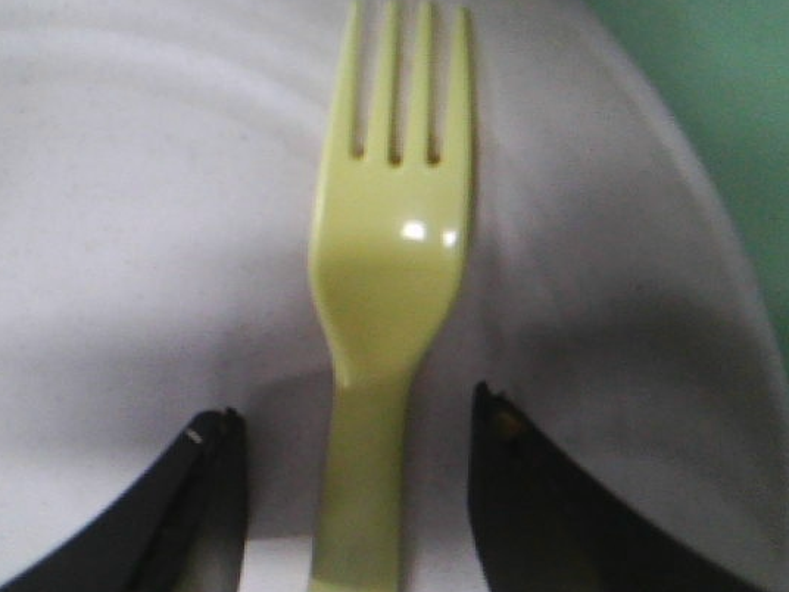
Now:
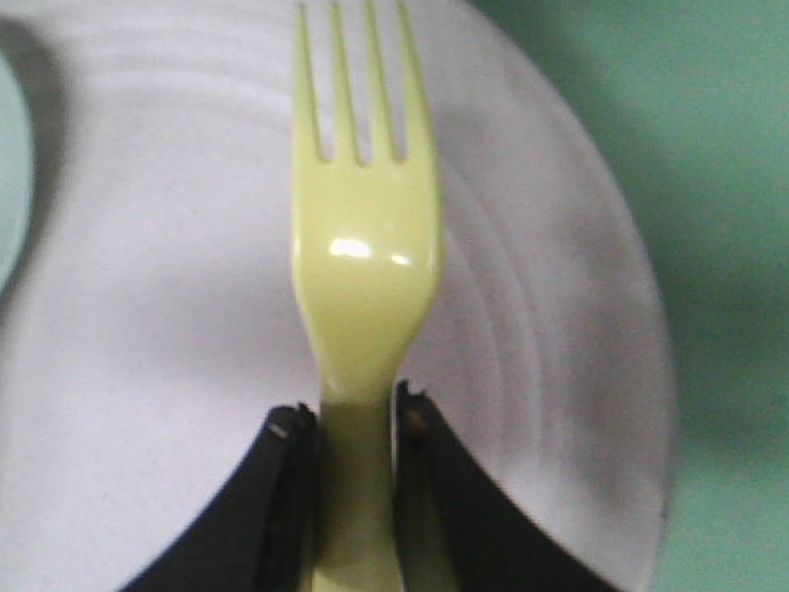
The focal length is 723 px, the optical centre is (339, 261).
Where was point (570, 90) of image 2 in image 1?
[625, 54]
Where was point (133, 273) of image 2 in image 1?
[26, 314]
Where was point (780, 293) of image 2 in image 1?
out of view
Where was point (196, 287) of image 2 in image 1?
[116, 332]
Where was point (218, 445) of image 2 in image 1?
hidden
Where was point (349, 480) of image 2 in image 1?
moved
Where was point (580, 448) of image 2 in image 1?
hidden
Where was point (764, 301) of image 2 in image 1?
out of view
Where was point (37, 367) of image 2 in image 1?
out of view
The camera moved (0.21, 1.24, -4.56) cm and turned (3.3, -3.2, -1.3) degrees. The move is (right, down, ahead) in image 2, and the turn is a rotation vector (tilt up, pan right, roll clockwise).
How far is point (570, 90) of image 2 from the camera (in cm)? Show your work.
In image 1: (625, 54)
Lens distortion: small
With the camera's turn undone = (625, 54) rotated by (-3.3, 3.2, 1.3) degrees = (672, 101)
Disparity in x = 672 - 570 = 102 px
Pixels from centre = 672 - 339 = 333 px
Depth = (focal length · move right - pixels from centre · move ahead) / disparity = (723 · 0.21 - 333 · (-4.56)) / 102 = (151.83 - (-1518.48)) / 102 = 1670.31 / 102 = 16.4 cm
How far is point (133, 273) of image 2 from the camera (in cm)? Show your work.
In image 1: (26, 314)
Lens distortion: small
With the camera's turn undone = (26, 314) rotated by (-3.3, 3.2, 1.3) degrees = (70, 348)
Disparity in y = 348 - 273 = 75 px
Pixels from centre = 348 - 261 = 87 px
Depth = (focal length · move down - pixels from centre · move ahead) / disparity = (723 · 1.24 - 87 · (-4.56)) / 75 = (896.52 - (-396.72)) / 75 = 1293.24 / 75 = 17.2 cm
